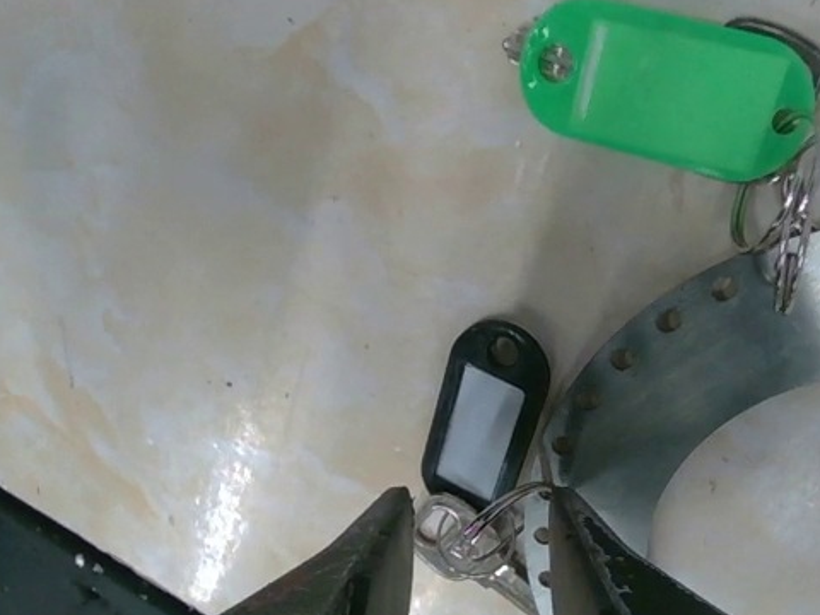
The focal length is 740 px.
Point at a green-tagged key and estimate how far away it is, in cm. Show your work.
Location: (684, 91)
Edges: (521, 52), (810, 124)
Size in pixels = √((810 − 521)² + (124 − 52)²) = 298 px
Actual size ≈ 4.9 cm
Distance = focal length × actual size ÷ size in pixels = 740 × 4.9 ÷ 298 = 12.2 cm
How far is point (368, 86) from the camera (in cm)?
13.9
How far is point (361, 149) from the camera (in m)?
0.145
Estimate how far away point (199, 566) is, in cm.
20.6
